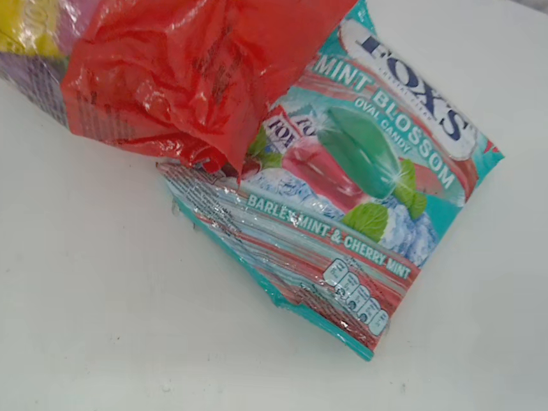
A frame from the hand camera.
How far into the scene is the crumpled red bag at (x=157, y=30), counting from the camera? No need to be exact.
Approx. 17 cm.
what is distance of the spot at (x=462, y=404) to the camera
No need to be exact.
Approx. 24 cm.
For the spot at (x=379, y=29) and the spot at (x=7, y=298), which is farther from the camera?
The spot at (x=379, y=29).
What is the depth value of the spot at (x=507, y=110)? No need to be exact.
Approx. 34 cm.
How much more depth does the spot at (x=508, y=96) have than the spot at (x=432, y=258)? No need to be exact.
Approx. 8 cm.
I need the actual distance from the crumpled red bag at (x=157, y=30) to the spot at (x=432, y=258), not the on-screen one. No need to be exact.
Approx. 20 cm.
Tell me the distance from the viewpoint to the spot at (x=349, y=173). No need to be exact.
Approx. 23 cm.
